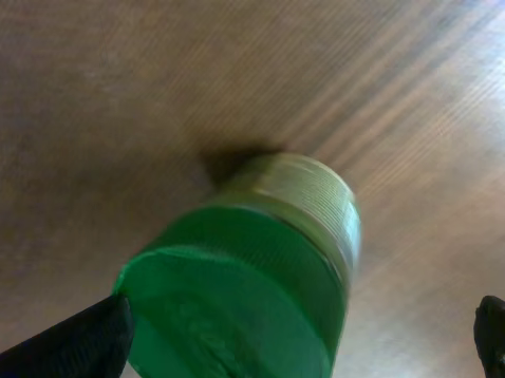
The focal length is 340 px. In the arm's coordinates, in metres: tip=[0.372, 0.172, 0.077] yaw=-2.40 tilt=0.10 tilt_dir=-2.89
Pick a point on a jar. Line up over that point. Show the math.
Jar: at (241, 277)
Where the gripper would land: (298, 314)
Gap right in the image ≈ -0.015 m
Gap up in the image ≈ 0.014 m
Image right, in the arm's axes = (cos(yaw), sin(yaw)) = (cos(-2.40), sin(-2.40)) = (-0.737, -0.675)
Image up, in the arm's axes = (-sin(yaw), cos(yaw)) = (0.675, -0.737)
Move = gap right * image right + gap up * image up = -0.015 * (-0.737, -0.675) + 0.014 * (0.675, -0.737) = (0.021, 0.000) m
New position = tip + move = (0.372, 0.172) + (0.021, 0.000) = (0.393, 0.172) m
Distance to move = sqrt(0.021^2 + 0.000^2) = 0.021 m
Already lined up (within 0.02 m)? 0.021 >= 0.02, so no
